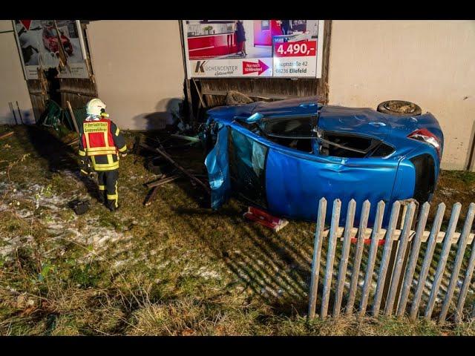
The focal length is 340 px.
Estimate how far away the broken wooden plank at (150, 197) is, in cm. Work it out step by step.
Opposite edges: (155, 186), (145, 206)
Actual size ≈ 36.0 cm
Apparent size = √((155 − 145)² + (206 − 186)²) = 22 px
Distance = focal length × actual size / apparent size = 340 × 36.0 / 22 = 556.4 cm
